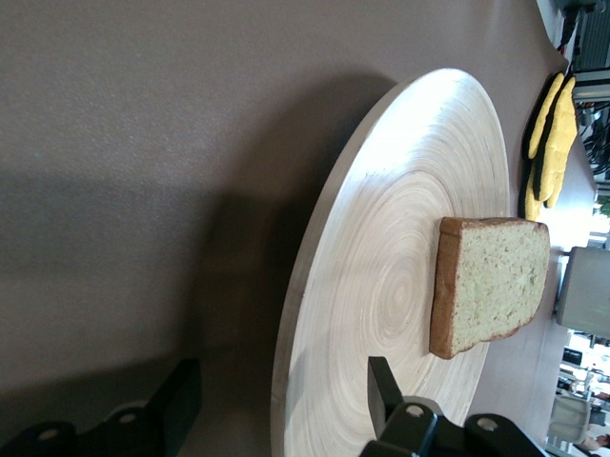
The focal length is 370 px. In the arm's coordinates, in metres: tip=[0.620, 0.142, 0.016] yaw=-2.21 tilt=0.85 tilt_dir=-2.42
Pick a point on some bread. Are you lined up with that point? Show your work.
Bread: at (492, 280)
Spot straight below the gripper: (251, 353)
Gap right in the picture ~ 0.226 m
Gap up in the picture ~ -0.019 m, after correcting for the viewing angle (in raw pixels, the point is above the landing spot)
Picture right, in the arm's axes = (cos(yaw), sin(yaw)) = (cos(-2.21), sin(-2.21)) = (-0.597, -0.803)
Picture up, in the arm's axes = (-sin(yaw), cos(yaw)) = (0.803, -0.597)
Move = gap right * picture right + gap up * picture up = 0.226 * (-0.597, -0.803) + (-0.019) * (0.803, -0.597) = (-0.150, -0.170) m
Target = tip + move = (0.620, 0.142) + (-0.150, -0.170) = (0.470, -0.028) m
Distance to move = sqrt((-0.150)**2 + (-0.170)**2) = 0.227 m
Lined up (within 0.02 m)? 0.227 >= 0.02, so no
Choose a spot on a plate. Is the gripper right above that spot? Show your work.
Plate: at (381, 238)
Spot straight below the gripper: (251, 353)
Gap right in the picture ~ 0.097 m
Gap up in the picture ~ 0.039 m
Picture right, in the arm's axes = (cos(yaw), sin(yaw)) = (cos(-2.21), sin(-2.21)) = (-0.597, -0.803)
Picture up, in the arm's axes = (-sin(yaw), cos(yaw)) = (0.803, -0.597)
Move = gap right * picture right + gap up * picture up = 0.097 * (-0.597, -0.803) + 0.039 * (0.803, -0.597) = (-0.027, -0.101) m
Target = tip + move = (0.620, 0.142) + (-0.027, -0.101) = (0.593, 0.041) m
Distance to move = sqrt((-0.027)**2 + (-0.101)**2) = 0.105 m
Lined up (within 0.02 m)? 0.105 >= 0.02, so no
